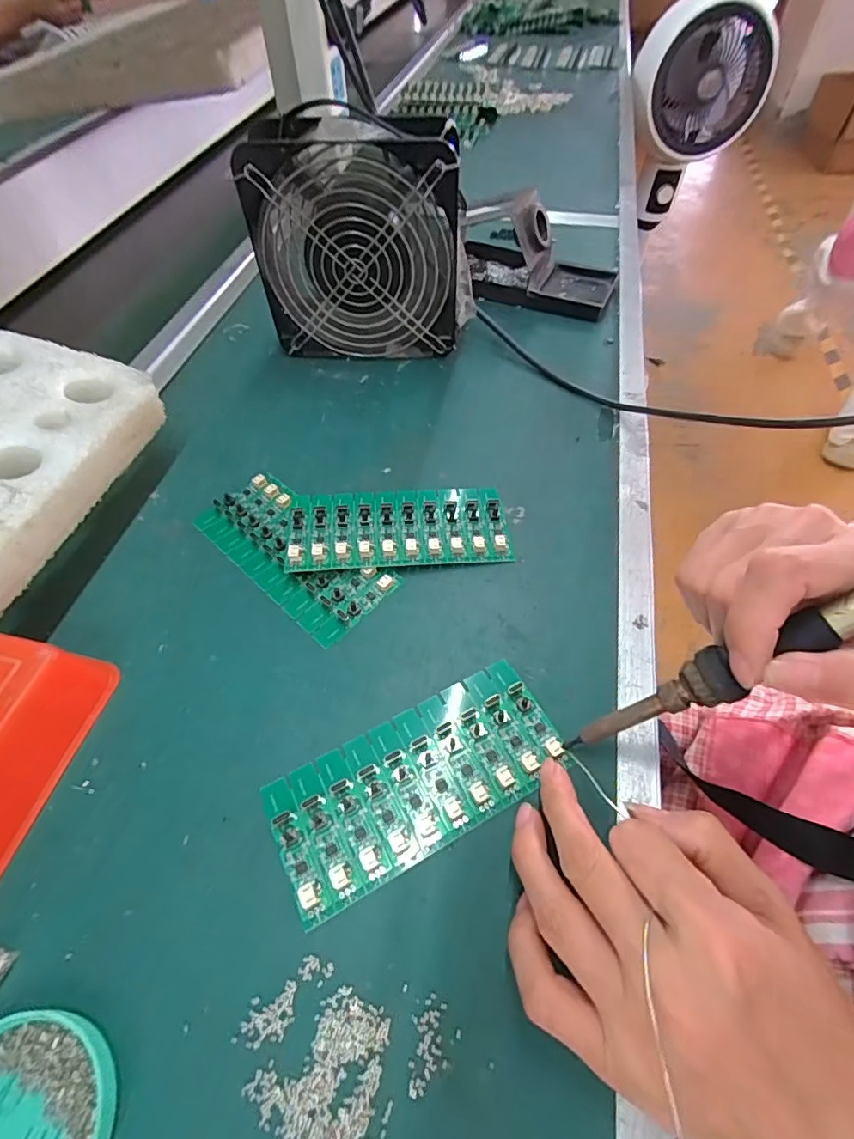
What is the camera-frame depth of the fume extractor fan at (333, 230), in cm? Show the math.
Opposite edges: (348, 105), (348, 359)
True size across the view ≈ 19.7 cm
Apparent size = 359 - 105 = 254 px
Focal length ≈ 510 px
Distance = focal length * true size / apparent size = 510 * 19.7 / 254 = 39.6 cm
